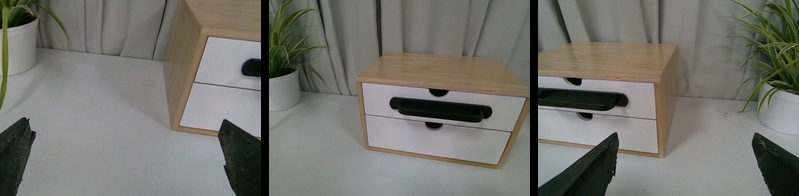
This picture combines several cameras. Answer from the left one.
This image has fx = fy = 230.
end effector tip to the drawer seen at (226,61) distance	315 millimetres
